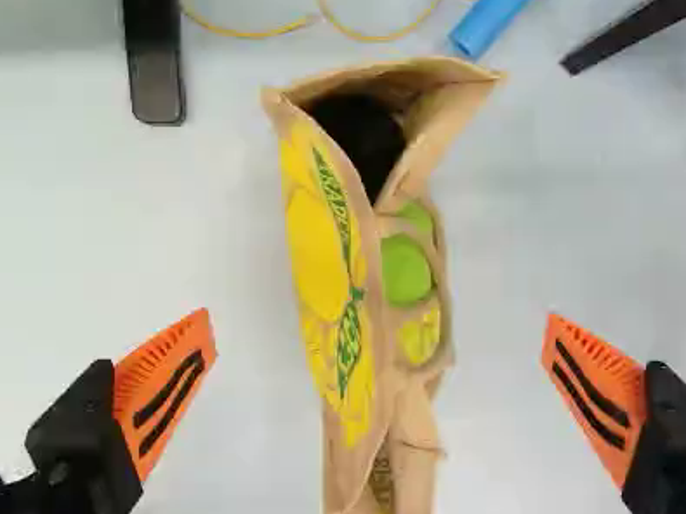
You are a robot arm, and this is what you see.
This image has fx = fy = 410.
Operator: Quick one: depth of the spot at (349, 188) (inches)?
Robot: 14.3 inches
Operator: Quick one: depth of the spot at (577, 63) (inches)?
Robot: 24.5 inches
Operator: Quick one: depth of the spot at (178, 355) (inches)?
Robot: 6.1 inches
Operator: Quick one: depth of the spot at (153, 193) (inches)?
Robot: 25.5 inches
Operator: Quick one: depth of the spot at (316, 28) (inches)?
Robot: 25.1 inches
Operator: Quick one: depth of the spot at (412, 242) (inches)?
Robot: 21.7 inches
Operator: I'd like to know the distance between the spot at (349, 188) and the spot at (178, 355). (Unit: inches)
Robot: 9.4 inches
